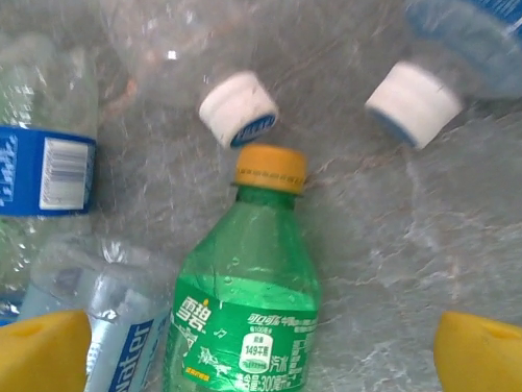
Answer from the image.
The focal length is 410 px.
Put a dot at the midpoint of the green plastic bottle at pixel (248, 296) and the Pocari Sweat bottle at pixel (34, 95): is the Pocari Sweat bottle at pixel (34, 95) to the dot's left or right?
left
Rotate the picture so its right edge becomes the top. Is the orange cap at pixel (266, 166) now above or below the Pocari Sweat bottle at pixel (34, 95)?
above
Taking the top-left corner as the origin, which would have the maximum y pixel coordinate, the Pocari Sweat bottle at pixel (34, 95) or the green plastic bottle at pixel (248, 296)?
the green plastic bottle
